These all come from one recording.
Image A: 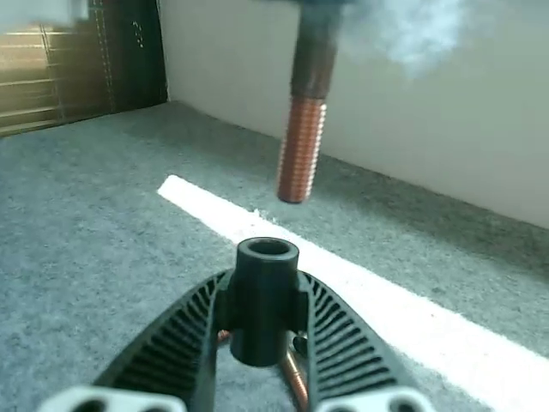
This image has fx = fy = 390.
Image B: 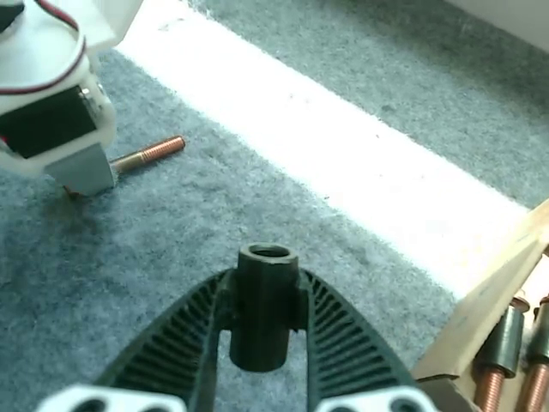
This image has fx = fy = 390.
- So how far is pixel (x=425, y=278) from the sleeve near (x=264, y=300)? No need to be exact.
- approximately 144 mm
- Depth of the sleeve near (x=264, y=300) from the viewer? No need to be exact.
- approximately 121 mm
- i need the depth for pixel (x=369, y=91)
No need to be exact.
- approximately 307 mm
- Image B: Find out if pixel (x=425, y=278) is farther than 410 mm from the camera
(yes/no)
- no
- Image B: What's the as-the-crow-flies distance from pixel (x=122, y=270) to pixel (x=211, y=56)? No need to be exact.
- approximately 180 mm
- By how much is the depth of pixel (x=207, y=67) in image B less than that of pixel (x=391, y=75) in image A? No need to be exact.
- 170 mm
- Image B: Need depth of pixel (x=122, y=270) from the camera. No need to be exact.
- approximately 210 mm
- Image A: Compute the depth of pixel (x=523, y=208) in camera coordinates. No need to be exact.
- approximately 425 mm
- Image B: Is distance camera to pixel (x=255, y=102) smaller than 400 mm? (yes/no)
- yes
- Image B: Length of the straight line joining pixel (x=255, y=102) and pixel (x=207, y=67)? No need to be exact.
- approximately 49 mm
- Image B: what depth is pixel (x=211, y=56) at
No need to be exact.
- approximately 302 mm
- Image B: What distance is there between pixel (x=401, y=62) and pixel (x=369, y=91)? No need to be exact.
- approximately 50 mm
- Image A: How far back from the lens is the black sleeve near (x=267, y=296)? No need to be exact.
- approximately 111 mm
